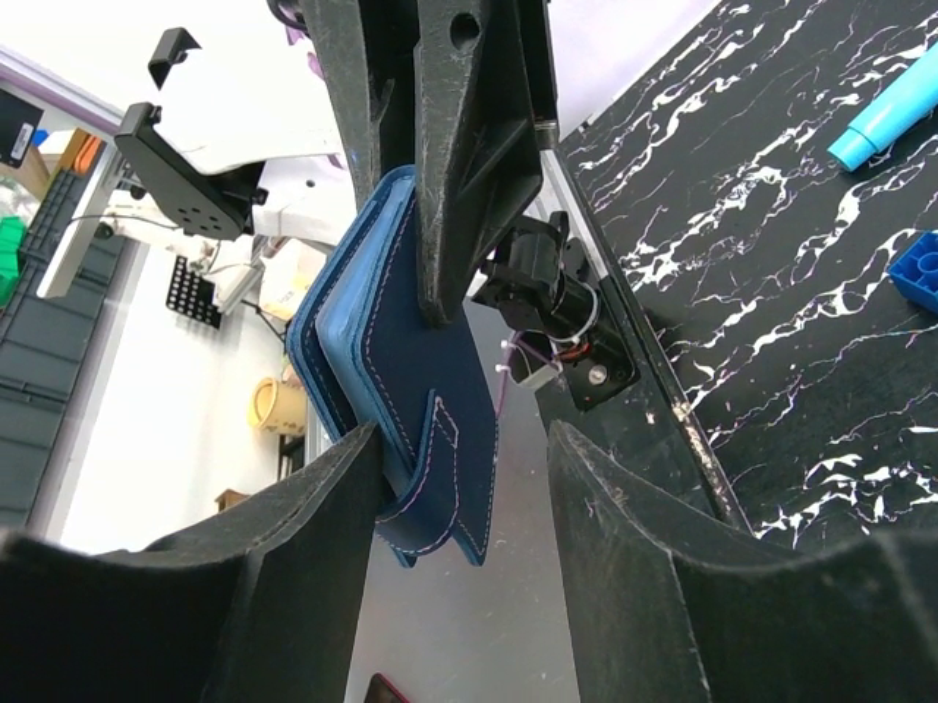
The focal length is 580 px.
**Question:** Tool tip moves 430 mm along its heading. Still short of the small blue cube seen at (913,271) afterwards?
**Answer:** no

**Question:** What direction, left or right, puts the gripper in line with the small blue cube seen at (913,271)?
**Answer:** It's right for the small blue cube seen at (913,271).

